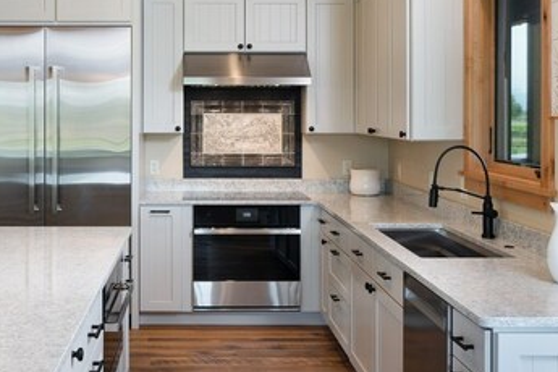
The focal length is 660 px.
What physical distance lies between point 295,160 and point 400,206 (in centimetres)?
102

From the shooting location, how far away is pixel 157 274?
15.0 feet

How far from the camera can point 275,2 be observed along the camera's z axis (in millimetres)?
4686

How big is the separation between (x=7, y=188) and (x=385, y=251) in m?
2.68

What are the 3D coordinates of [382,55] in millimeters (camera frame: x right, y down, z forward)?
(631, -804, 4117)

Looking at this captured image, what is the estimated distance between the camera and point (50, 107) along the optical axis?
4324 millimetres

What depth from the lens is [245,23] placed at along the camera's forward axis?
4.68 m

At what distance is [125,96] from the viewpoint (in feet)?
14.4

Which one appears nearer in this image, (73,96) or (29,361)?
(29,361)

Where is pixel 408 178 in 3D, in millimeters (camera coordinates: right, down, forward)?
(877, -58, 4690)

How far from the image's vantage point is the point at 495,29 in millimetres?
3529

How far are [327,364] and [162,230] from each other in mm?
1389

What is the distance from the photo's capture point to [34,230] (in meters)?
3.28

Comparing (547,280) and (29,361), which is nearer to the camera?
(29,361)

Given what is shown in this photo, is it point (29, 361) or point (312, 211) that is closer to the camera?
point (29, 361)

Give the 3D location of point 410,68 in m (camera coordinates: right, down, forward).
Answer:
(0.70, -0.64, 3.65)

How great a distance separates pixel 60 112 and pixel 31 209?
693 mm

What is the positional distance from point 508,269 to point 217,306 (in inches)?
94.0

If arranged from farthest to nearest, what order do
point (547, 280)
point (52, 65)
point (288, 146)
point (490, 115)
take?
point (288, 146) → point (52, 65) → point (490, 115) → point (547, 280)

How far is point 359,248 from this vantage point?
3.57m

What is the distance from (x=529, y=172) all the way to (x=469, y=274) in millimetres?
821

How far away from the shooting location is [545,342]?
2.07 metres

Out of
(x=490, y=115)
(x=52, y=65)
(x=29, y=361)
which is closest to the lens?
(x=29, y=361)
